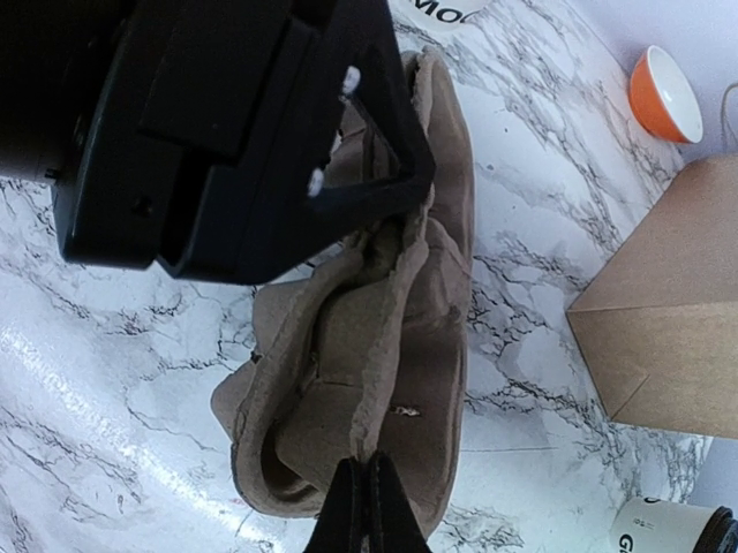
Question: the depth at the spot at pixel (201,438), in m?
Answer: Seen from the camera, the spot at pixel (201,438) lies at a depth of 0.193 m.

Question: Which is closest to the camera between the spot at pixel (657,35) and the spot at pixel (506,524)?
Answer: Of the spot at pixel (657,35) and the spot at pixel (506,524), the one in front from the camera's view is the spot at pixel (506,524).

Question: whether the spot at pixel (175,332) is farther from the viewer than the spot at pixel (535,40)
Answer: no

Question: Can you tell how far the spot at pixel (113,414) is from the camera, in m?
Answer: Measured from the camera, the spot at pixel (113,414) is 0.179 m away.

